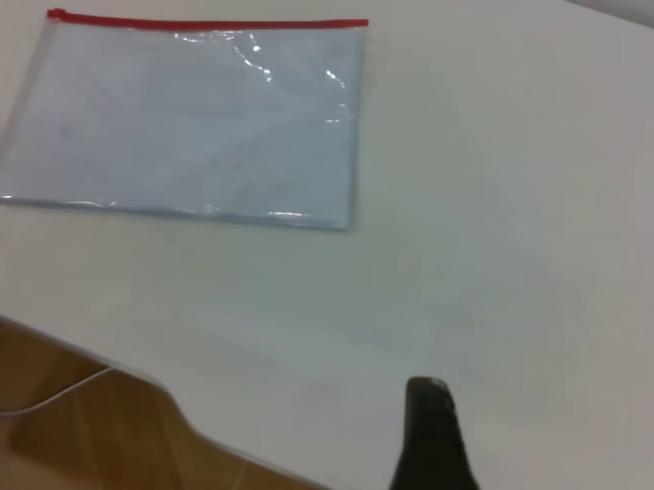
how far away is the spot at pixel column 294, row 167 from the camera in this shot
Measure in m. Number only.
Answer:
0.559
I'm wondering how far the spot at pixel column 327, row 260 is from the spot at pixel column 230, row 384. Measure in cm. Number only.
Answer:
12.9
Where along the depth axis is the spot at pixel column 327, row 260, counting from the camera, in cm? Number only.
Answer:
51.8
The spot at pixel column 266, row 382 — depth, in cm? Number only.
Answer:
46.7
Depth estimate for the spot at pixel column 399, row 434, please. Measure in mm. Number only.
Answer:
455
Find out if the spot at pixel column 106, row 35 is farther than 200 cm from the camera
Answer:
Nope
